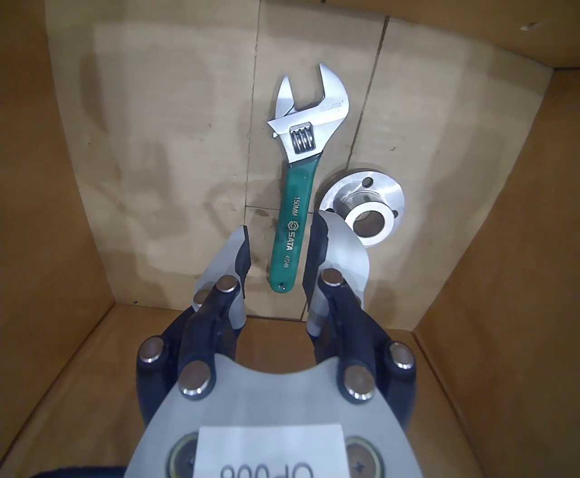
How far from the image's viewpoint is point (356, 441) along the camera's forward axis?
0.047m

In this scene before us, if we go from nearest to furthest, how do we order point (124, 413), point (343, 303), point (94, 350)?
point (343, 303)
point (124, 413)
point (94, 350)

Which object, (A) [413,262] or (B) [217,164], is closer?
(B) [217,164]

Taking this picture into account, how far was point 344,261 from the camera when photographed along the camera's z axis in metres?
0.096

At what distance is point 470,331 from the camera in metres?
0.160

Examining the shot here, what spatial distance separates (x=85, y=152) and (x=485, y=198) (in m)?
0.268

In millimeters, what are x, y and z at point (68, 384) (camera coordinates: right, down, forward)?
(-136, 98, 131)

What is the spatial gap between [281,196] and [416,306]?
0.165 metres

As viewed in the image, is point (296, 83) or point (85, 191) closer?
point (296, 83)

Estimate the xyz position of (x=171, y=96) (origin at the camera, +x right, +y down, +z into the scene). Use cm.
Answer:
(-6.0, -7.6, 11.7)

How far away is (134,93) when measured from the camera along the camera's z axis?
11.7 cm

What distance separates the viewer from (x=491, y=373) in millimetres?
137

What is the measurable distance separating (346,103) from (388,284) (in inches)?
5.72

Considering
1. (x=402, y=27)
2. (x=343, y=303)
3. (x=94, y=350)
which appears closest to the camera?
(x=343, y=303)

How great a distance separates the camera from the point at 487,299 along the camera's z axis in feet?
0.500

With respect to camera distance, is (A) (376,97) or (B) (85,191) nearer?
(A) (376,97)

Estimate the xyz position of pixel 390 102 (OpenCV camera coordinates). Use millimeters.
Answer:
(62, -73, 116)

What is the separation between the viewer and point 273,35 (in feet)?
0.338

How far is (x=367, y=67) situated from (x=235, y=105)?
0.241 ft

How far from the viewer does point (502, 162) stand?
0.129 meters

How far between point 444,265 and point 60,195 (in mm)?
279

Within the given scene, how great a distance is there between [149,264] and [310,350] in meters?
0.155

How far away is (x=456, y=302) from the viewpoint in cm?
17.5
